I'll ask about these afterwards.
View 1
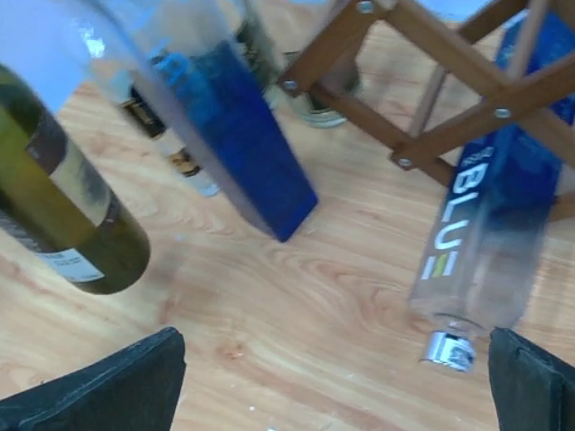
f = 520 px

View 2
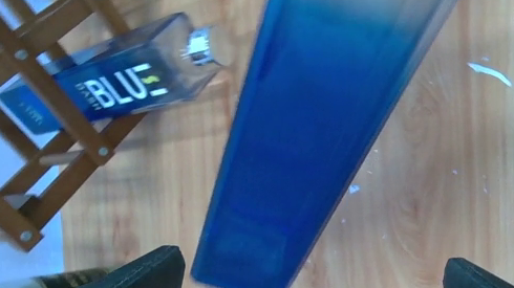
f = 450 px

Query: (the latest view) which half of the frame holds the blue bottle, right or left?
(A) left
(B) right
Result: B
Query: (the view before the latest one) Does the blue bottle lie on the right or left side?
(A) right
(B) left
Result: B
